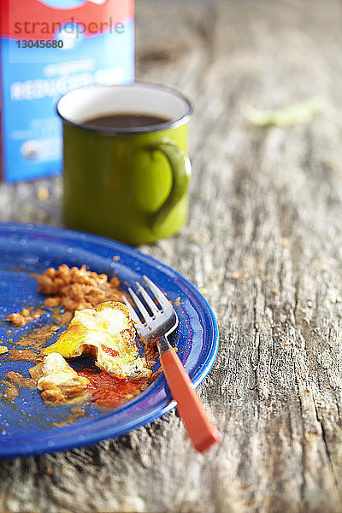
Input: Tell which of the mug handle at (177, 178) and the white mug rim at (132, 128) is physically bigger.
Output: white mug rim
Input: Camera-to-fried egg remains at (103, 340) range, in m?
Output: 0.546
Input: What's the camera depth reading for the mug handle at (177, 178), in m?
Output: 0.646
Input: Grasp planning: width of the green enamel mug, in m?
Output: 0.077
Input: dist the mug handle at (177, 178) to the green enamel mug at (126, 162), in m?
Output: 0.033
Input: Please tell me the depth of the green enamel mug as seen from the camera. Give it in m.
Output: 0.642
